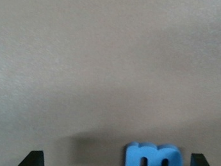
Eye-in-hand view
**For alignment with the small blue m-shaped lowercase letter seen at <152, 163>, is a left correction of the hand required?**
nope

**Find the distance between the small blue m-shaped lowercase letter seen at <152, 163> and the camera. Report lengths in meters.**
Its depth is about 0.16 m.

